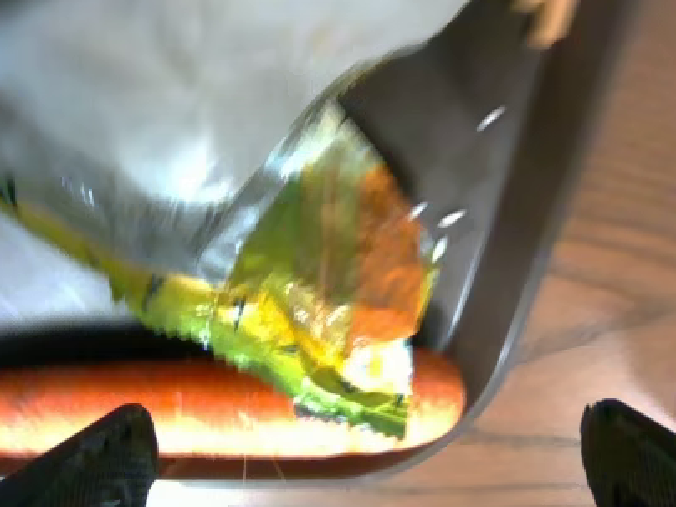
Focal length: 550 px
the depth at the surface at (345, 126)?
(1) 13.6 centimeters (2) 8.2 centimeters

1

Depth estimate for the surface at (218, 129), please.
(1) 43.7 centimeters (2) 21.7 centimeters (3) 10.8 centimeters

3

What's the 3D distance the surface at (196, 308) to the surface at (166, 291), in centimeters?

0.7 centimeters.

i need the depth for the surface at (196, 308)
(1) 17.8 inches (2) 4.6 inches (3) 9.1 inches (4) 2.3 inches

2

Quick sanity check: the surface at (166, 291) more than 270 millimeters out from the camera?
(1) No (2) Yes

1

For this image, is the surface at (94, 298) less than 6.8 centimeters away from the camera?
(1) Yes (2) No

2

